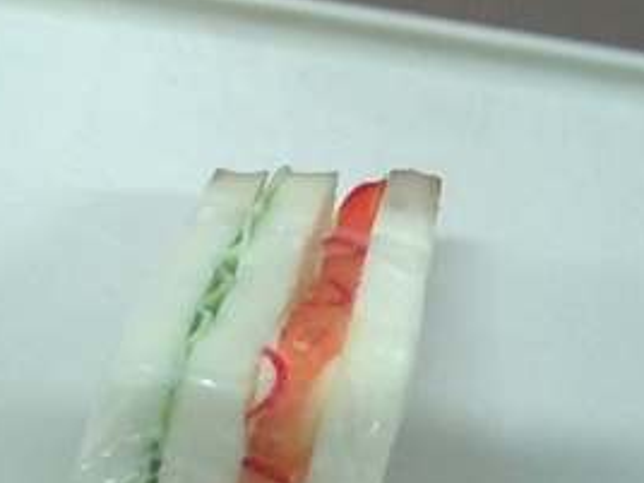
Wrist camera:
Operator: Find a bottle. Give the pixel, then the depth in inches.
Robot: There isn't a bottle in this view.
